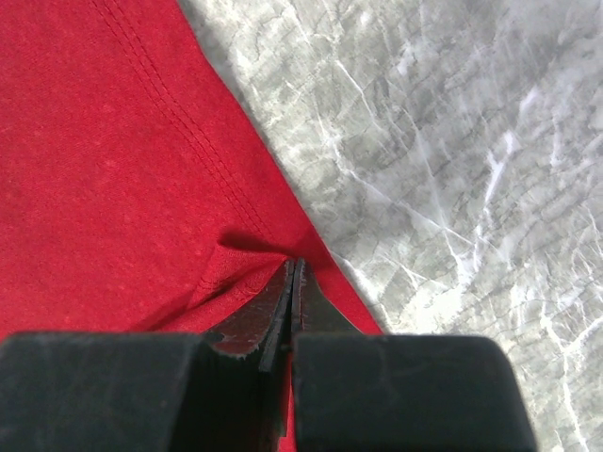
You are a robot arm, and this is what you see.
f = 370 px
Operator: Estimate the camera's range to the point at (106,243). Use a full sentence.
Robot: The camera is separated from the point at (106,243) by 16.2 cm.
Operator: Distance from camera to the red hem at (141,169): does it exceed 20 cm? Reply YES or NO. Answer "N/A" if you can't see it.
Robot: NO.
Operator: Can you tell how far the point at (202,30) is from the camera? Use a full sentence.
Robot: The depth at the point at (202,30) is 12.1 cm.
